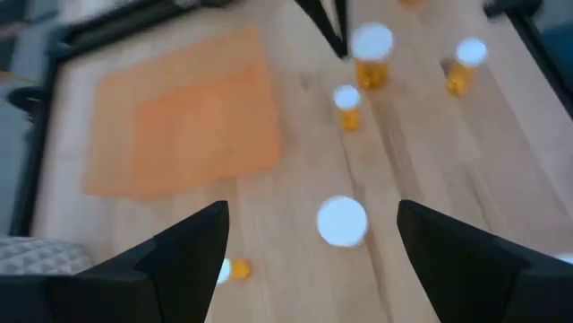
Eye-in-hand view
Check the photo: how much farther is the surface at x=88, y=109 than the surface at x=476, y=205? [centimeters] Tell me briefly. Roughly 21.4 centimeters.
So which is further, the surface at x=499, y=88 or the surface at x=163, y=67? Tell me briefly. Probably the surface at x=163, y=67.
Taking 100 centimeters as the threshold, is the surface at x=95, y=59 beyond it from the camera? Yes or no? No.
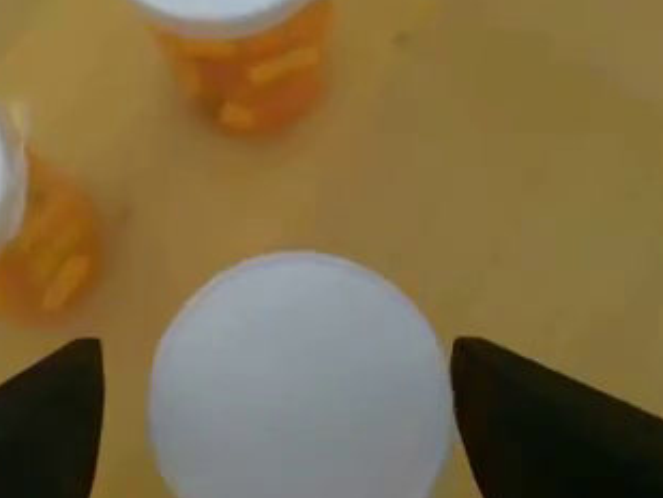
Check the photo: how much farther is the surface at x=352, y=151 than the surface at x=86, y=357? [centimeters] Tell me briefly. Roughly 8.5 centimeters.
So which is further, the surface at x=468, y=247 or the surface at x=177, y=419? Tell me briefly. Probably the surface at x=468, y=247.
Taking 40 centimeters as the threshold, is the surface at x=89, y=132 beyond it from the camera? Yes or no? No.
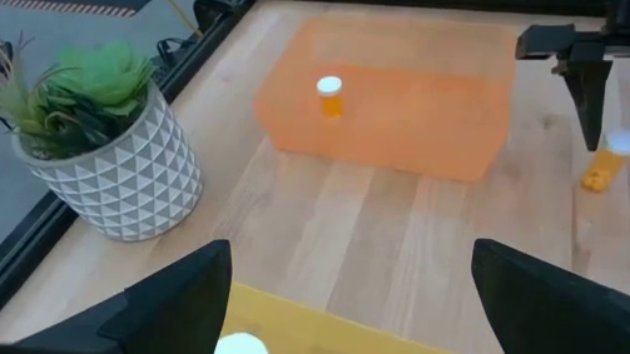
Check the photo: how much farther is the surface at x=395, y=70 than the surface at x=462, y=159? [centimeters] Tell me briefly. Roughly 15.2 centimeters.
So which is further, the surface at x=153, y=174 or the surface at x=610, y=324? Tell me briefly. Probably the surface at x=153, y=174.
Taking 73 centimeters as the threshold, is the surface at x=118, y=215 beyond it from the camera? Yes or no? No.
